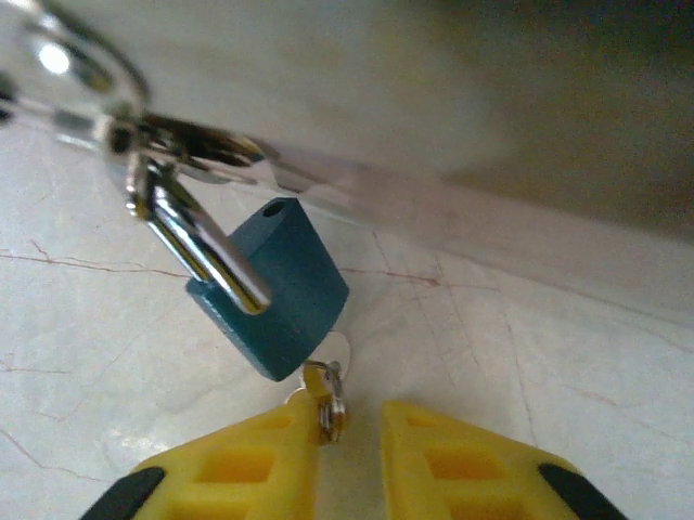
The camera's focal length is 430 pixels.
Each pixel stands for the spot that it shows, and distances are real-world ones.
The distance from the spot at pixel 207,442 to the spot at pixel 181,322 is 3.7 cm.
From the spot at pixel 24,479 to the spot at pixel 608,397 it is 13.8 cm.
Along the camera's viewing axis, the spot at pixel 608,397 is 8.9 cm out.
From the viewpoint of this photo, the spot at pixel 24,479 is 10.5 cm away.
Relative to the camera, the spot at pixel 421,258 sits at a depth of 9.6 cm.
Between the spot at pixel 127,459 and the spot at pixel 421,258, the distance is 8.5 cm.
